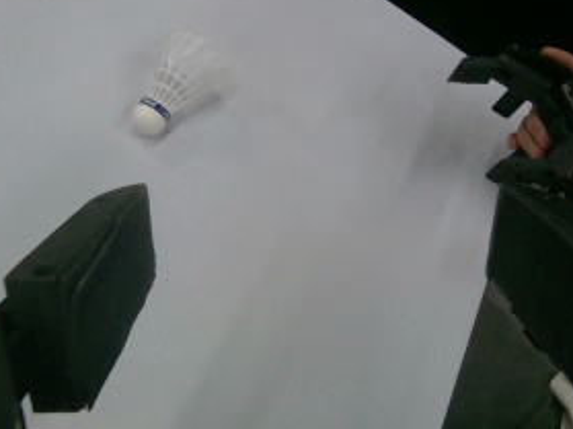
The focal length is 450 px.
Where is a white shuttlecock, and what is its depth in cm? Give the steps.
Position in the image: (177, 81)
Endpoints: (135, 104), (215, 52)
Size in the image = sqrt((215 - 135)^2 + (104 - 52)^2) = 95 px
Physical size ≈ 7.3 cm
Depth = focal length * physical size / size in the image = 450 * 7.3 / 95 = 34.6 cm
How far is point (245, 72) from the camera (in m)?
0.409
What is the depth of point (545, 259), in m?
0.076
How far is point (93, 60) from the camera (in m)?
0.359
